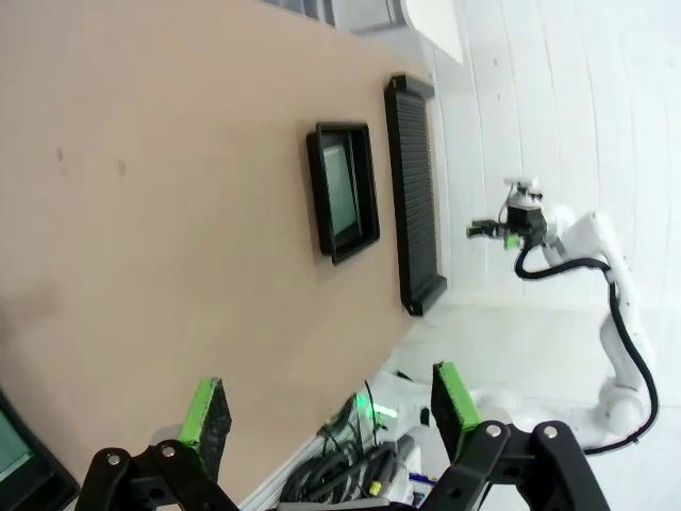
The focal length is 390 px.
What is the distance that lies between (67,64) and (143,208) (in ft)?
0.464

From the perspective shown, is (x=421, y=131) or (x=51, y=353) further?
(x=421, y=131)

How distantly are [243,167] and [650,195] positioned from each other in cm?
190.7

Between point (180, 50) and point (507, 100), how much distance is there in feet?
5.771

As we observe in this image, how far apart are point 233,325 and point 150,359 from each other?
0.105m

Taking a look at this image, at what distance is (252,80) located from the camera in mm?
394

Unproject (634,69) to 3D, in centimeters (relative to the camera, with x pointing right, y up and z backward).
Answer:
(138.9, 89.8, -125.8)

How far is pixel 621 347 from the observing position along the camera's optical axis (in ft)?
1.835

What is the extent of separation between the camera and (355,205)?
594 mm

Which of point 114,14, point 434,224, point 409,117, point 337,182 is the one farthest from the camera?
point 434,224

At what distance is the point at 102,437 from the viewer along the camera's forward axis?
259mm

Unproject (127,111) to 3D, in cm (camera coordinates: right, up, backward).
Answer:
(-17.8, 12.5, -27.2)

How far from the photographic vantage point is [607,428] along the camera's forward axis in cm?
57.3

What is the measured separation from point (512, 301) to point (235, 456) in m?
1.775

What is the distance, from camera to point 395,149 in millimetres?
697

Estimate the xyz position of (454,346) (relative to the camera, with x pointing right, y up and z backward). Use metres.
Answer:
(0.614, -0.459, -1.960)

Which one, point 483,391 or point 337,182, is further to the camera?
point 483,391

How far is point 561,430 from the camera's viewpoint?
9.0 cm

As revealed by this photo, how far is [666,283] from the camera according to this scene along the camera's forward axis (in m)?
1.442

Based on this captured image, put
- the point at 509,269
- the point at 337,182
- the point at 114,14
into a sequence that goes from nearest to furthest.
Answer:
the point at 114,14 < the point at 337,182 < the point at 509,269

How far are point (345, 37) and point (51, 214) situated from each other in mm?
508

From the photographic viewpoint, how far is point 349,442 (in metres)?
0.898
